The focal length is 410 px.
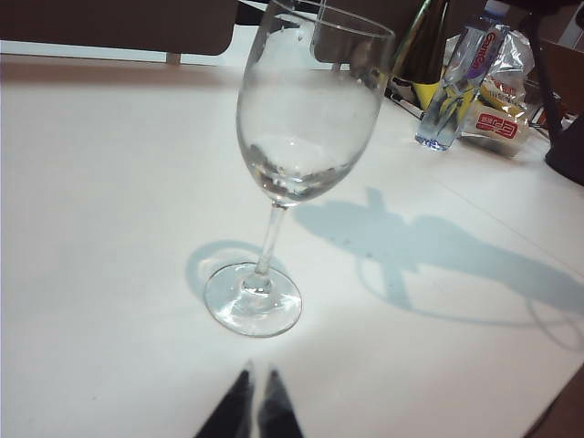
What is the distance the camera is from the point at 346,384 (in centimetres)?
27.4

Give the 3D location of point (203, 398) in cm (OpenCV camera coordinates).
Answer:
(-5.6, 10.3, 24.0)

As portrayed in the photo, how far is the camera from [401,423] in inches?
10.26

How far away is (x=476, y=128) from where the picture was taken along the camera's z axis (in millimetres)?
767

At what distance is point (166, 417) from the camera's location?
8.90 inches

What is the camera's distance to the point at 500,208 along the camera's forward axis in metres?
0.575

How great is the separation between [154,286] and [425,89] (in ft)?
2.317

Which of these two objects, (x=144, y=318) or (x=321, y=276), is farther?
(x=321, y=276)

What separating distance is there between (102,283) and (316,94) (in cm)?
20.0

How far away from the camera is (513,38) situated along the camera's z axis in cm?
86.9

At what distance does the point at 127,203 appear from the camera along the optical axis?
371mm

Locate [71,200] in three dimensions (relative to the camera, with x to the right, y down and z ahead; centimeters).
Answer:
(-19.4, -1.7, 35.4)

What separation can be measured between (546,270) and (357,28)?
1.281 ft

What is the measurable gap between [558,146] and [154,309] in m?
0.823

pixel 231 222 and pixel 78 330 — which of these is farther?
pixel 231 222

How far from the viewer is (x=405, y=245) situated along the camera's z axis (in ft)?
1.425

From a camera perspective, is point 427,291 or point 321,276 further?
point 427,291

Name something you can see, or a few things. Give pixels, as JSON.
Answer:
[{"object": "dark bottle", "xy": [424, 46]}, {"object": "glass", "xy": [307, 119]}, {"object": "water bottle", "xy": [447, 101]}]
